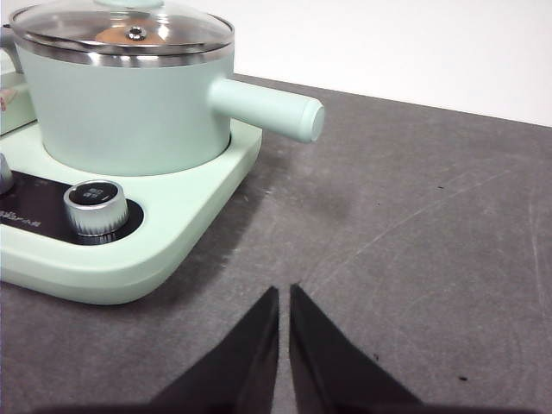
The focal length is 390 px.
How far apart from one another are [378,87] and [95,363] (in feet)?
2.05

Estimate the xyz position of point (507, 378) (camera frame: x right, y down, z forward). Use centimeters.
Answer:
(14.1, 10.8, 24.4)

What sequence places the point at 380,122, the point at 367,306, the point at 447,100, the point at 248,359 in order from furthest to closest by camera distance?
the point at 447,100 > the point at 380,122 > the point at 367,306 > the point at 248,359

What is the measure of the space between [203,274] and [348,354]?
224 millimetres

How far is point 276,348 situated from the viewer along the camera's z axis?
0.354ft

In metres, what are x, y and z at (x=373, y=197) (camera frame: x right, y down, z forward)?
(0.096, -0.008, 0.408)

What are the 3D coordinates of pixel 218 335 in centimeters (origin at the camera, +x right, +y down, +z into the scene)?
(-4.1, 8.3, 24.8)

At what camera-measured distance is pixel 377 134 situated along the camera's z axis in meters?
0.55

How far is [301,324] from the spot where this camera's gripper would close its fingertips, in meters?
0.03

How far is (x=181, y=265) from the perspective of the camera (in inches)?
11.66

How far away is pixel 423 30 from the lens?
2.093 feet

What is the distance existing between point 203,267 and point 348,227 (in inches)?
5.53

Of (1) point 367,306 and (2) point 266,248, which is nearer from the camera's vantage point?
(1) point 367,306

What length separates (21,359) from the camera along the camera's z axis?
220mm

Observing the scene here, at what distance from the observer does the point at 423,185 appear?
0.44 meters

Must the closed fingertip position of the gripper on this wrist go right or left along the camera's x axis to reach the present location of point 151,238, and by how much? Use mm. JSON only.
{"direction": "left", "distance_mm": 80}

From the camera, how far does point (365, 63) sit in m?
0.68

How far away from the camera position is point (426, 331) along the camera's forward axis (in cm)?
26.9

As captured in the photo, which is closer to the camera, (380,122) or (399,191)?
(399,191)

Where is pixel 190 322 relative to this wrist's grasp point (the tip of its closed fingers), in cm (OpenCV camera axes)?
(-6.1, 4.6, 13.1)

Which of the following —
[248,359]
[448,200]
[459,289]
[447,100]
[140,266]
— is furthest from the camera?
[447,100]

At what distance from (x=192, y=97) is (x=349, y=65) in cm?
48.4

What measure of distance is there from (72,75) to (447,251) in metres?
0.32

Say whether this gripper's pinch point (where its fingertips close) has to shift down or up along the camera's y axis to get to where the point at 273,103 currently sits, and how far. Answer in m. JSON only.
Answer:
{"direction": "up", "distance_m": 0.101}

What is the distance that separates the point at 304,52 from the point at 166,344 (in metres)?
0.59

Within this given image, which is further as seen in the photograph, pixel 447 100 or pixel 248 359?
pixel 447 100

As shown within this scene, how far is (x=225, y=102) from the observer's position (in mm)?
287
